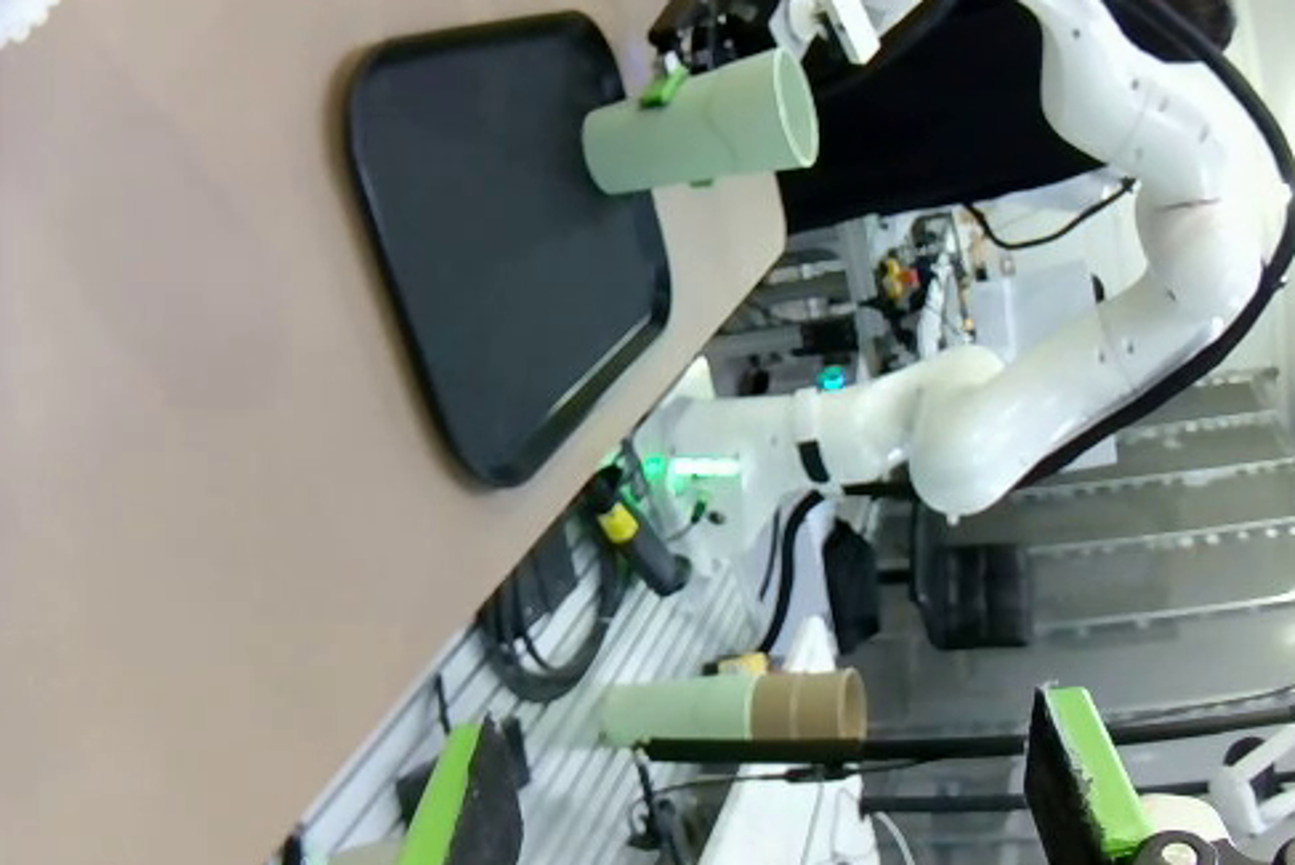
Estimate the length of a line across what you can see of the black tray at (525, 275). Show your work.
Physical size: about 26.5 cm
Opposite edges: (461, 30), (567, 434)
Apparent size = sqrt((567 - 461)^2 + (434 - 30)^2) = 418 px
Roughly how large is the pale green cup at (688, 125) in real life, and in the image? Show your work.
Physical size: about 17.1 cm
Opposite edges: (582, 143), (811, 105)
Apparent size = sqrt((811 - 582)^2 + (143 - 105)^2) = 232 px
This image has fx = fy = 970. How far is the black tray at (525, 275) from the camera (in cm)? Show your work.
Distance = focal length * physical size / apparent size = 970 * 26.5 / 418 = 61.5 cm
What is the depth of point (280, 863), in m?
0.481
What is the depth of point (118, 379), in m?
0.325
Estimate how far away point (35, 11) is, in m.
0.287
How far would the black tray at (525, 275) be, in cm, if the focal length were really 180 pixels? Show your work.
Distance = focal length * physical size / apparent size = 180 * 26.5 / 418 = 11.4 cm
